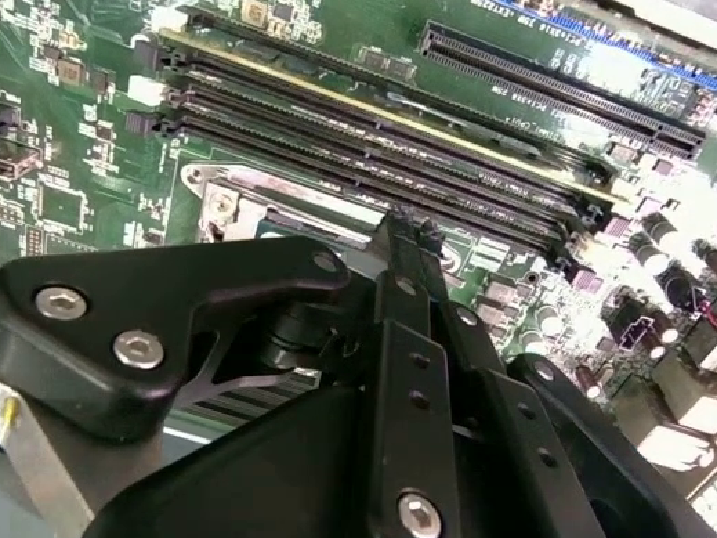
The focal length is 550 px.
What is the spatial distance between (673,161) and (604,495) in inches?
4.92

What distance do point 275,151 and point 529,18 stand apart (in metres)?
0.086

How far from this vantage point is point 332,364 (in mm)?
107

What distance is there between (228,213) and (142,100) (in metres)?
0.046

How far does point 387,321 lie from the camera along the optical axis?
0.318ft

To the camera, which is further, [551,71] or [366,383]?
[551,71]

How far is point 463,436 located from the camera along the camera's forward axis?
3.55 inches

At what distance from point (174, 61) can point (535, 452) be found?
14.0cm

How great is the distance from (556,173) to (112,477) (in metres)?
0.129

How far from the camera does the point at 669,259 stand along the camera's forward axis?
0.628 ft

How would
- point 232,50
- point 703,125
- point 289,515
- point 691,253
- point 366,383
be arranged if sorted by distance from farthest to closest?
point 691,253, point 703,125, point 232,50, point 366,383, point 289,515

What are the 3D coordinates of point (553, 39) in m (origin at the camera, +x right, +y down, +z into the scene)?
(0.057, -0.067, 0.161)

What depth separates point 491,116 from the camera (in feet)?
0.570

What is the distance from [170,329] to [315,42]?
4.72 inches

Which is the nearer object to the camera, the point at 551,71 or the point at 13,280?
the point at 13,280

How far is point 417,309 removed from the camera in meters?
0.111

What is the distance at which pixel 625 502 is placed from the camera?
0.302ft

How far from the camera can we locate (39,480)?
0.069 metres

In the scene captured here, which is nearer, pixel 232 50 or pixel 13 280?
pixel 13 280

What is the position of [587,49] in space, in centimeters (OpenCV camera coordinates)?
(6.7, -6.5, 16.2)

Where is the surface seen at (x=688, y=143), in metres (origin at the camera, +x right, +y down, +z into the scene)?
(0.099, -0.038, 0.163)

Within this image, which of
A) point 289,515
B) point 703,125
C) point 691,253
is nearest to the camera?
point 289,515

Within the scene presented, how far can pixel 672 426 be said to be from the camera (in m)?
0.195
